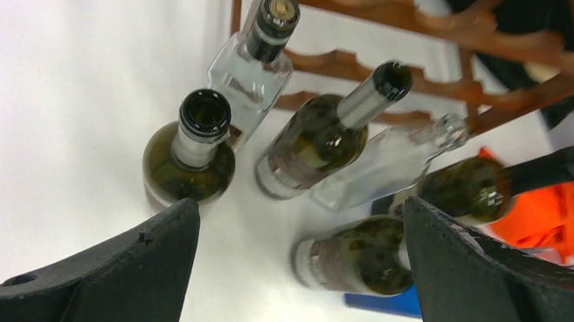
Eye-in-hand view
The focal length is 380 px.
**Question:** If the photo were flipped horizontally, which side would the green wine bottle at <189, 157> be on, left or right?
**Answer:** right

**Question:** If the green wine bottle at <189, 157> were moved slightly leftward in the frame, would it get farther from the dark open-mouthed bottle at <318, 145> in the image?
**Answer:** yes

